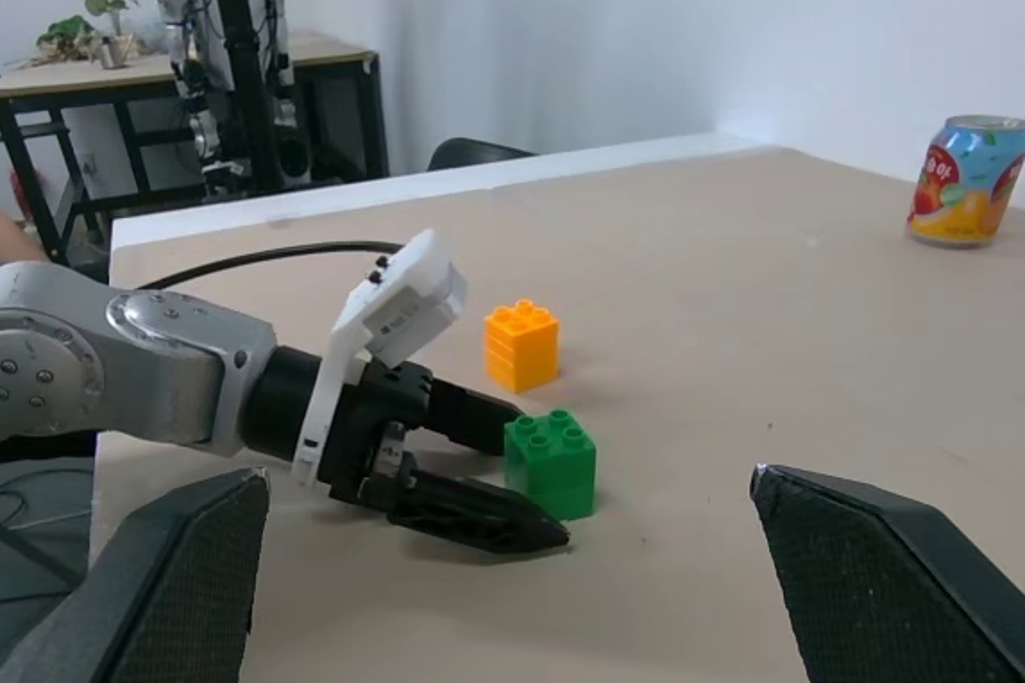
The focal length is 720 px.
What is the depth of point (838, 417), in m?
0.357
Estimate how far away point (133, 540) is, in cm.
7.2
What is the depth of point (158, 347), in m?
0.260
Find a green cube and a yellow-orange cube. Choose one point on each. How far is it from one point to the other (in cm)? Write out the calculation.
Green cube: at (550, 453), depth ≈ 28.5 cm
Yellow-orange cube: at (521, 333), depth ≈ 37.4 cm
Gap in the image plane ≈ 5.8 cm
Depth gap = 37.4 − 28.5 = 8.9 cm
Straight-line distance = √(gap in the image plane² + depth gap²) = √(5.8² + 8.9²) = 10.6 cm
